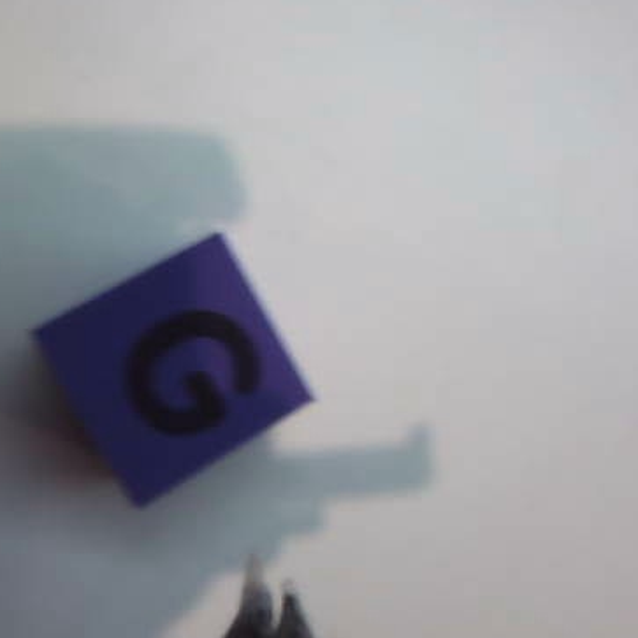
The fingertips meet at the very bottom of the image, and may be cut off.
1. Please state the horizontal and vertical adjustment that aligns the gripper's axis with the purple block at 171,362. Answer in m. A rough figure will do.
0.04 meters left and 0.03 meters down.
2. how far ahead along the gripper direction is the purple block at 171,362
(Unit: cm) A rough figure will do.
10 centimeters.
